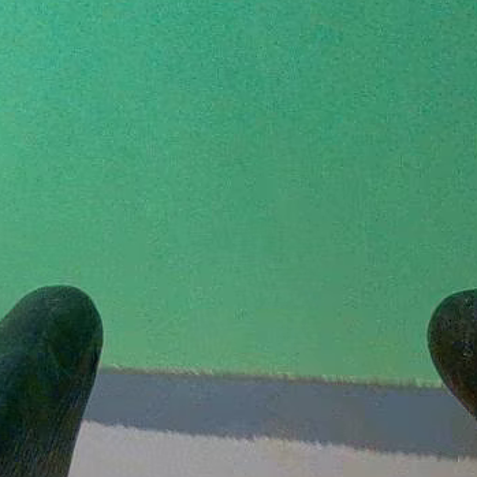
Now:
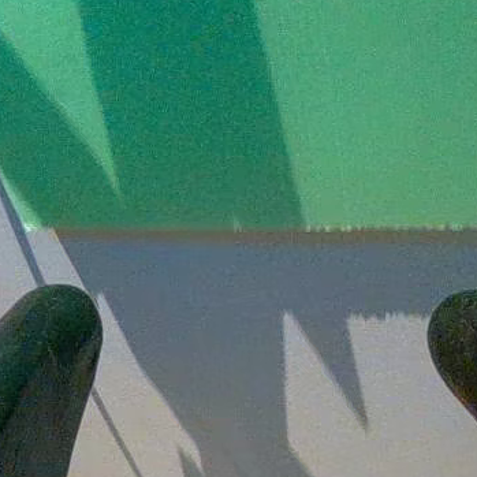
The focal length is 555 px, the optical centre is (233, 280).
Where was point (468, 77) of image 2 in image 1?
[251, 276]
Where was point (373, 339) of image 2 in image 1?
[215, 452]
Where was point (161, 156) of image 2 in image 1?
hidden
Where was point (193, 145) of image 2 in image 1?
hidden
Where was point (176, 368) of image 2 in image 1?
hidden
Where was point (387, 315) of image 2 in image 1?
[222, 433]
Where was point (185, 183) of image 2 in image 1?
hidden
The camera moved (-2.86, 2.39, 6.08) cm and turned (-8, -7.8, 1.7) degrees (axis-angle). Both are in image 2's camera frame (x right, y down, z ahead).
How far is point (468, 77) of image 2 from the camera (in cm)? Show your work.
In image 1: (251, 276)
Lens distortion: small
With the camera's turn undone = (251, 276) rotated by (8, 7.8, -1.7) degrees = (327, 196)
Shift in x = 327 - 468 = -141 px
Pixels from centre = 327 - 233 = 94 px
Depth = (focal length * move right - pixels from centre * move ahead) / shift = (555 * (-2.86) - 94 * 6.08) / (-141) = (-1587.3 - 571.52) / (-141) = -2158.82 / (-141) = 15.3 cm
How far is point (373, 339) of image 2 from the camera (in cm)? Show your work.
In image 1: (215, 452)
Lens distortion: small
With the camera's turn undone = (215, 452) rotated by (8, 7.8, -1.7) degrees = (294, 370)
Shift in x = 294 - 373 = -79 px
Pixels from centre = 294 - 233 = 61 px
Depth = (focal length * move right - pixels from centre * move ahead) / shift = (555 * (-2.86) - 61 * 6.08) / (-79) = (-1587.3 - 370.88) / (-79) = -1958.18 / (-79) = 24.8 cm
